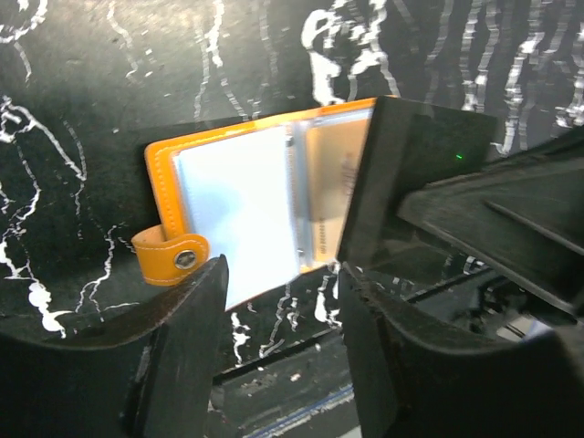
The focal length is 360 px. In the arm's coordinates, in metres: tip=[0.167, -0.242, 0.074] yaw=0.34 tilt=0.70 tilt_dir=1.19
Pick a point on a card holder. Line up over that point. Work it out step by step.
Card holder: at (252, 192)
Where the gripper would land: (233, 224)
Offset right in the picture: about 0.011 m
Offset up in the picture: about 0.016 m
Picture right, in the arm's axes = (cos(yaw), sin(yaw)) = (cos(0.34), sin(0.34)) = (0.943, 0.333)
Picture up, in the arm's axes = (-sin(yaw), cos(yaw)) = (-0.333, 0.943)
Move = offset right * picture right + offset up * picture up = 0.011 * (0.943, 0.333) + 0.016 * (-0.333, 0.943) = (0.005, 0.019) m
New position = tip + move = (0.167, -0.242) + (0.005, 0.019) = (0.172, -0.223) m
Length of the move = sqrt(0.005^2 + 0.019^2) = 0.01965 m
Lined up before the move (within 0.02 m)? 0.01965 < 0.02, so yes
